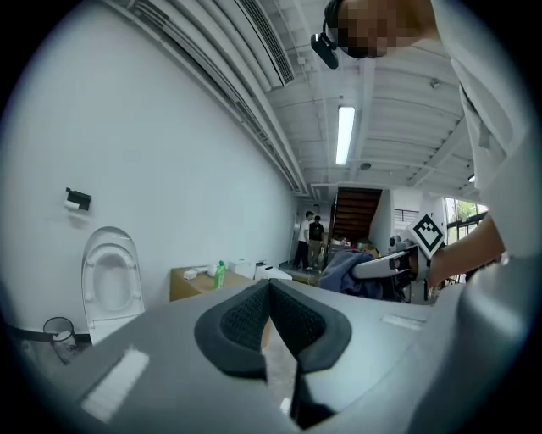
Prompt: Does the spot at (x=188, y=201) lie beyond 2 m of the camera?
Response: no

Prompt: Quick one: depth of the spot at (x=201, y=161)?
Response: approx. 1.15 m

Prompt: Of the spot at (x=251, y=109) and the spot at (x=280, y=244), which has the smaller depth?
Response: the spot at (x=251, y=109)

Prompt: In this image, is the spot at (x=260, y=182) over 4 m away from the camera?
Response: no

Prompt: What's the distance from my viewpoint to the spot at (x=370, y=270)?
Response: approx. 0.17 m

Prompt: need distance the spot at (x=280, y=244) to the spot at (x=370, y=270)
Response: approx. 3.30 m

